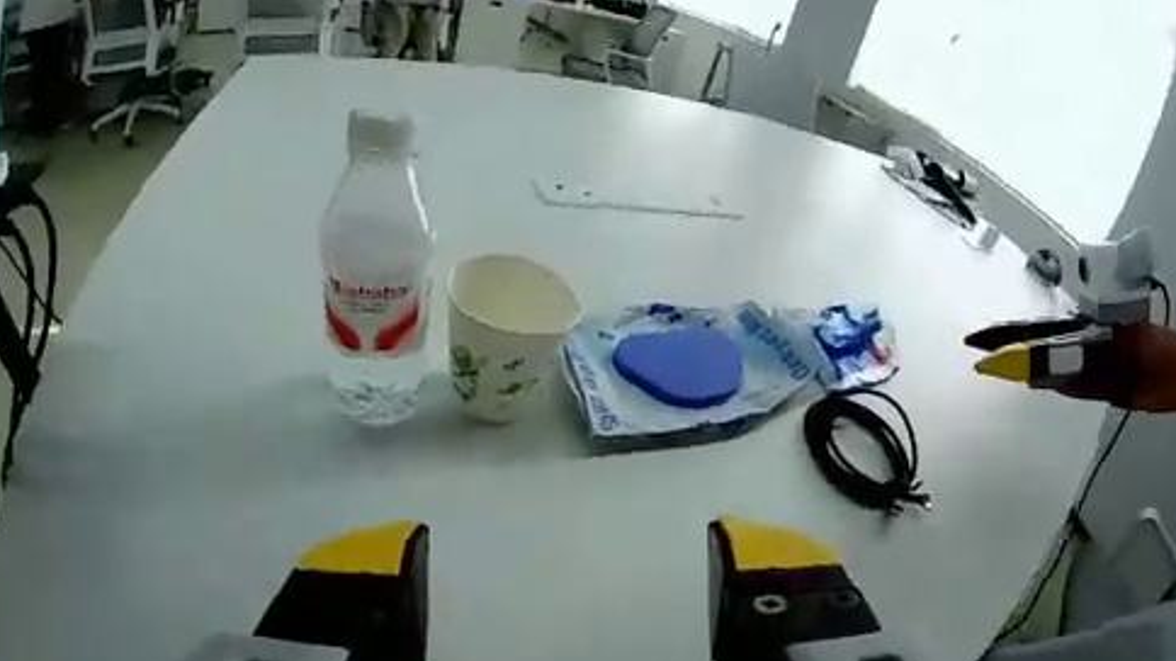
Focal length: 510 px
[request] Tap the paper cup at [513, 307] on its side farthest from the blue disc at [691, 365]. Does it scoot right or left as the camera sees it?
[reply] Right
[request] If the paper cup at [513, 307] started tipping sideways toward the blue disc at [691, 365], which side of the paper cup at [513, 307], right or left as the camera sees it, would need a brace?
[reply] Right
